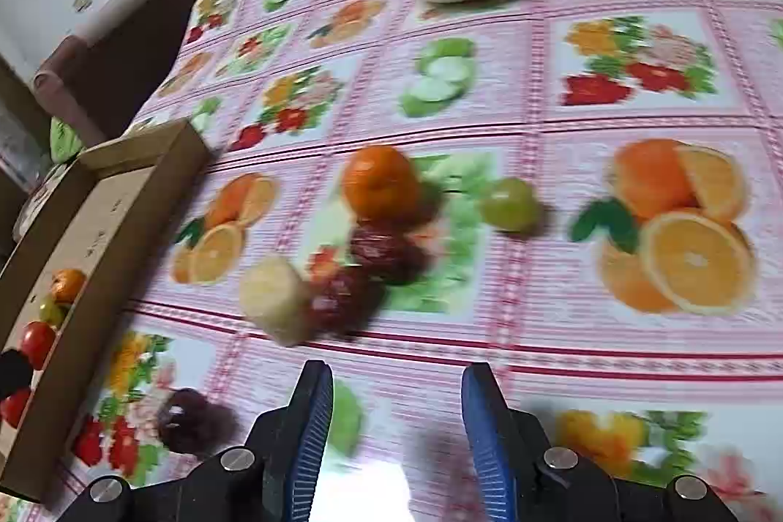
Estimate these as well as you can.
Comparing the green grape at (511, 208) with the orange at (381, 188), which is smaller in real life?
The green grape.
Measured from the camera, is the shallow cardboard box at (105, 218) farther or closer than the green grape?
Farther.
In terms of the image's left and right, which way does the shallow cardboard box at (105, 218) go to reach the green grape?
Right.
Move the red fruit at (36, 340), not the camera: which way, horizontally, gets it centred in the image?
Right.
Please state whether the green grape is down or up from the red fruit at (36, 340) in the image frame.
Up.
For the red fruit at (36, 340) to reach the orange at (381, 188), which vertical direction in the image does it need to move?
Up.
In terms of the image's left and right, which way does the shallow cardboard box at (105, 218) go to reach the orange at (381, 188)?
Right.
